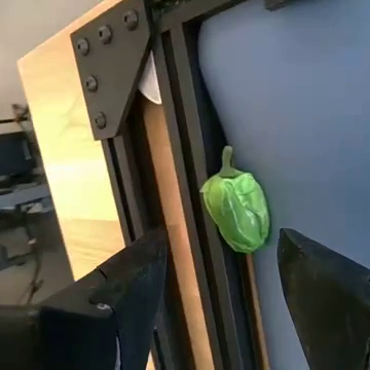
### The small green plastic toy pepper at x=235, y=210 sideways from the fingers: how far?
0.4in right.

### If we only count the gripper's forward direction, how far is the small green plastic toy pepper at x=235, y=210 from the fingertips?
About 1.1in.

